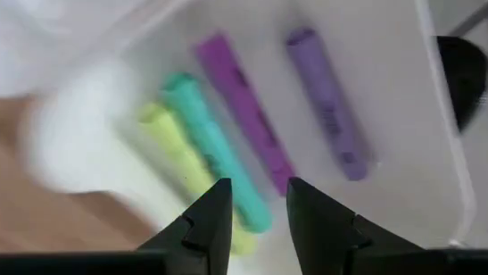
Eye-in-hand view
Q1. Which direction, as seen by the camera, would carry the purple marker at (305, 48) away from the blue marker at (185, 100) rather than toward it: right or left?
A. left B. right
A1. B.

Q2. If something were placed exactly halfway between the blue marker at (185, 100) and the purple marker at (305, 48), would it appear to the left of the blue marker at (185, 100)?
A. yes B. no
A2. B.

Q3. Reading the image line by line, starting at the top like a page of text, which of the blue marker at (185, 100) or the purple marker at (305, 48) comes earlier?
A. the purple marker B. the blue marker
A3. A.

